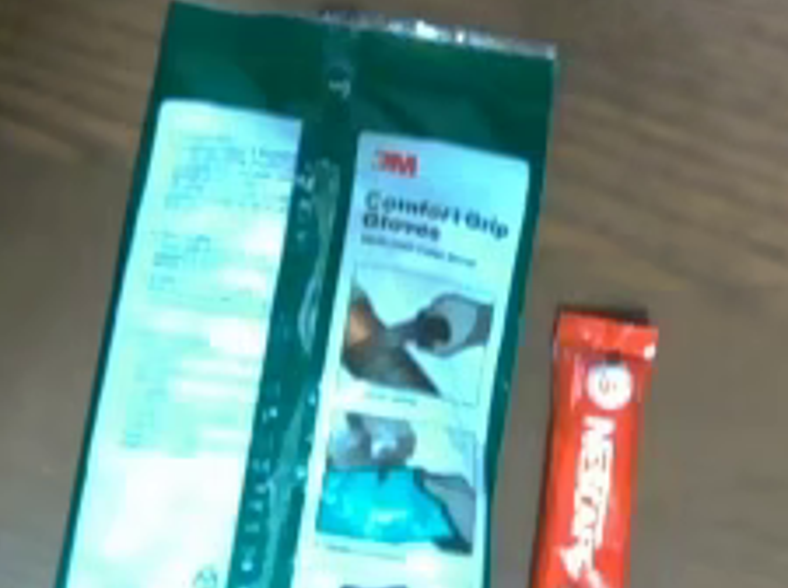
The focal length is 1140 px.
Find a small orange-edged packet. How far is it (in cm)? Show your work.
Pixel: (604, 449)
Edge pixels: (535, 564), (625, 572)
Size in pixels = sqrt((625 - 535)^2 + (572 - 564)^2) = 90 px
True size ≈ 2.9 cm
Depth = focal length * true size / size in pixels = 1140 * 2.9 / 90 = 36.7 cm
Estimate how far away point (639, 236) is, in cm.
39.7
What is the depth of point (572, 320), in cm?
38.4
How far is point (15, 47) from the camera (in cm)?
40.1
